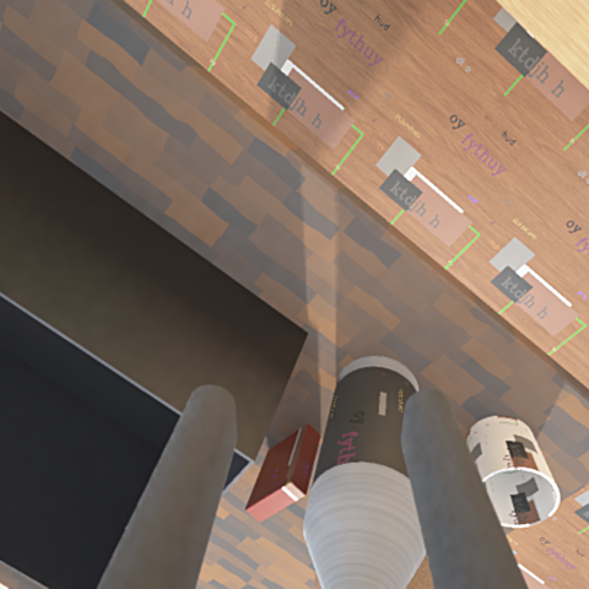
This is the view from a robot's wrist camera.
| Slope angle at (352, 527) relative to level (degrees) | 61 |
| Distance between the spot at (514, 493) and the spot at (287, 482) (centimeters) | 17 |
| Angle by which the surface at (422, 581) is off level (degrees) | 90 |
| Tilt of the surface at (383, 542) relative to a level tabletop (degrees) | 61 |
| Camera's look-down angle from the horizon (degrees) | 63 |
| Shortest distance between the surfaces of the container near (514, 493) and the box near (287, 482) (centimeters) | 12 |
